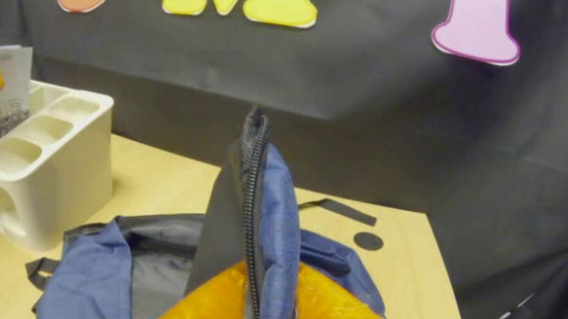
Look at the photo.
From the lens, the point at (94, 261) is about 319 mm away.
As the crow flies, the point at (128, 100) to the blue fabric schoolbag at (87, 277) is 519 mm.
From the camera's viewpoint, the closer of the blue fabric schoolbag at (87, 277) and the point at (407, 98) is the blue fabric schoolbag at (87, 277).
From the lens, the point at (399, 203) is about 626 mm away.
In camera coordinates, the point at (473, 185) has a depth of 526 mm.
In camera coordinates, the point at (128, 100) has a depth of 670 mm.
